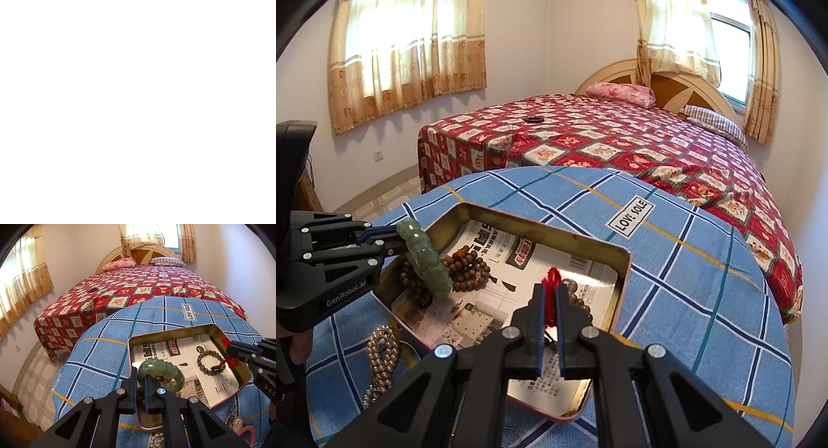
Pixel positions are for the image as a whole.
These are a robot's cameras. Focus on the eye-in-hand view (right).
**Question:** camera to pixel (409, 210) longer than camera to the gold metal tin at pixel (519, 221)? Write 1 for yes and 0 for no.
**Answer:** 1

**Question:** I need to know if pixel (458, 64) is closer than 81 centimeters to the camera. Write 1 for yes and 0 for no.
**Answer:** 0

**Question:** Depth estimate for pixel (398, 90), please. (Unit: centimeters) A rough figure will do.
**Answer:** 114 centimeters

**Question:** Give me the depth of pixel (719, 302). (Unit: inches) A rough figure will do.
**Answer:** 7 inches

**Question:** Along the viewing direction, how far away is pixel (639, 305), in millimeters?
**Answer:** 187 millimeters

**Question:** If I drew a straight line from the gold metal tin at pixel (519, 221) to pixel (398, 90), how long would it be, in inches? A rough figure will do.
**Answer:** 73 inches

